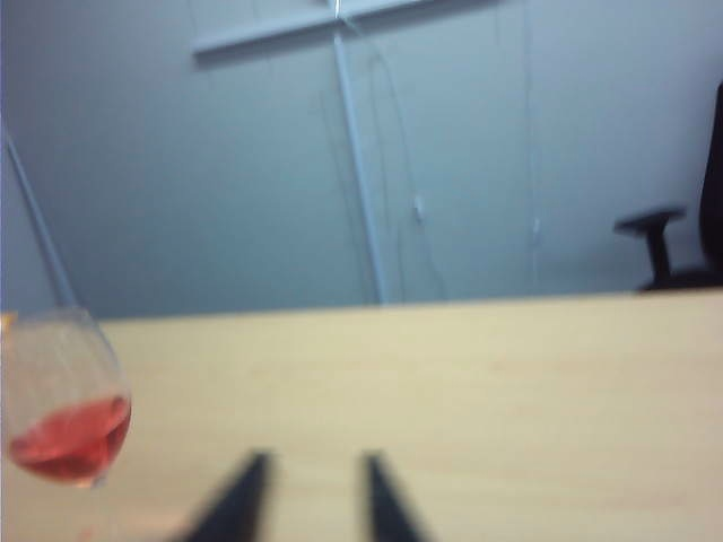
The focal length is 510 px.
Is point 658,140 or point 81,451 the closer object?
point 81,451

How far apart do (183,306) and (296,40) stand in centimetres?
130.6

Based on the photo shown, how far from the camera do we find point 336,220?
2.10 metres

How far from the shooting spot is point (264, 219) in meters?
2.17

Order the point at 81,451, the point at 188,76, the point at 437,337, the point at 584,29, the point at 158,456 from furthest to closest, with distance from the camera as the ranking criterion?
the point at 188,76, the point at 584,29, the point at 437,337, the point at 158,456, the point at 81,451

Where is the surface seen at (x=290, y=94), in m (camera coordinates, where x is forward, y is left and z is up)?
(1.968, 0.295, 0.670)

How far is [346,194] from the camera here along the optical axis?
2.05 m

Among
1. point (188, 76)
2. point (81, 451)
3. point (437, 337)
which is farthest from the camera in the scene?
point (188, 76)

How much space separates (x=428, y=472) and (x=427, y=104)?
1.63m

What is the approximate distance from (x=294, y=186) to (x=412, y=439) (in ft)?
5.64

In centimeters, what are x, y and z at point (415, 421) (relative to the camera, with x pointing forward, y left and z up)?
(50.8, -4.7, -15.1)

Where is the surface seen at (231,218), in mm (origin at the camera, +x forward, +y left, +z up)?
(2212, 589, 219)

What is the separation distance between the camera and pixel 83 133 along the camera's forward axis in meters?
2.25

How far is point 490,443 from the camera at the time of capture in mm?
459

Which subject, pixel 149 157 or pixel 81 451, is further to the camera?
pixel 149 157

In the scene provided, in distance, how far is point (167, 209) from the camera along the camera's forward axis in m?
2.27

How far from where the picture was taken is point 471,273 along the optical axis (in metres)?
2.03

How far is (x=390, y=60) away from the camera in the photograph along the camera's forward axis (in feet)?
6.04

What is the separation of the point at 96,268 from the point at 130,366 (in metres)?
1.96

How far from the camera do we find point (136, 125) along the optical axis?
2.18 meters

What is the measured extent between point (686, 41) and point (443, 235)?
0.99 metres

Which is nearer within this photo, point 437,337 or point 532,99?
point 437,337

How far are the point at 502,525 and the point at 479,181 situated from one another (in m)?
1.65
